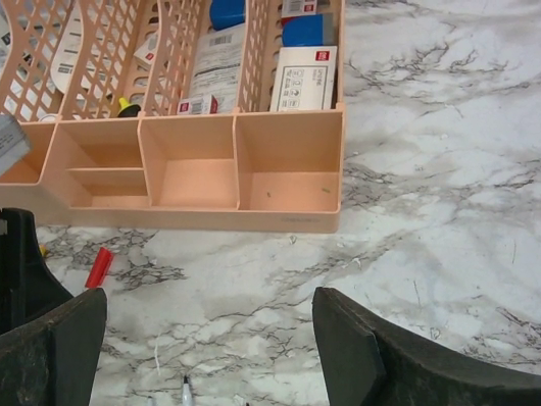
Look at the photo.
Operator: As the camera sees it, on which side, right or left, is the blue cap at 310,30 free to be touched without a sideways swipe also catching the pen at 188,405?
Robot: right
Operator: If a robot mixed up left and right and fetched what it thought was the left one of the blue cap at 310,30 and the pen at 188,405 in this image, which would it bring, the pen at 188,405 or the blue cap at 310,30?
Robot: the blue cap
